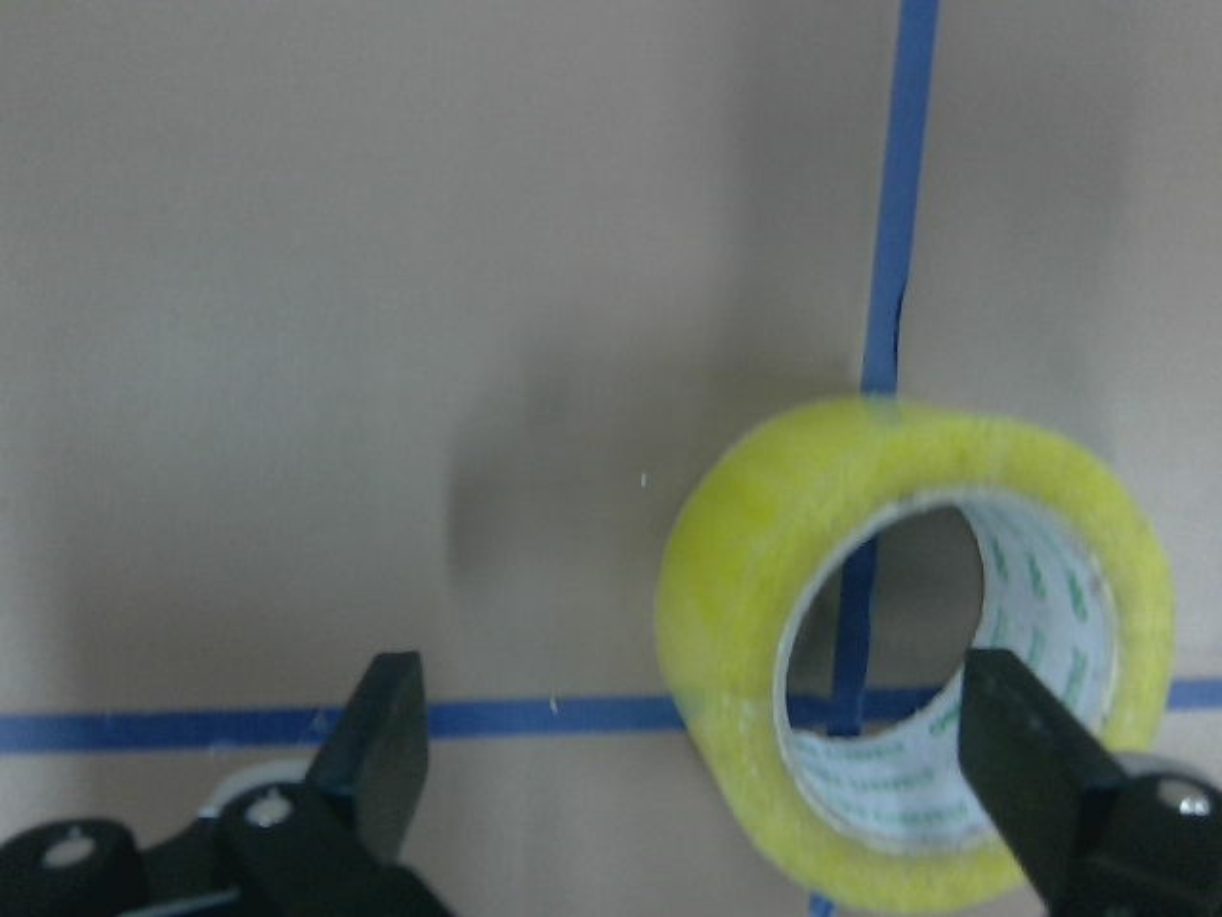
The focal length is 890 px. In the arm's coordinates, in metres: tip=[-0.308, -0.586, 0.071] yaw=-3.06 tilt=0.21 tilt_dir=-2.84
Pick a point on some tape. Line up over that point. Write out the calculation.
Tape: at (871, 820)
Where the gripper would land: (623, 564)
Offset right in the image ≈ 0.049 m
Offset up in the image ≈ -0.052 m
Image right, in the arm's axes = (cos(yaw), sin(yaw)) = (cos(-3.06), sin(-3.06)) = (-0.997, -0.082)
Image up, in the arm's axes = (-sin(yaw), cos(yaw)) = (0.082, -0.997)
Move = offset right * image right + offset up * image up = 0.049 * (-0.997, -0.082) + (-0.052) * (0.082, -0.997) = (-0.053, 0.048) m
New position = tip + move = (-0.308, -0.586) + (-0.053, 0.048) = (-0.361, -0.538) m
Length of the move = sqrt((-0.053)^2 + 0.048^2) = 0.072 m
Lined up before the move (within 0.02 m)? 0.072 >= 0.02, so no
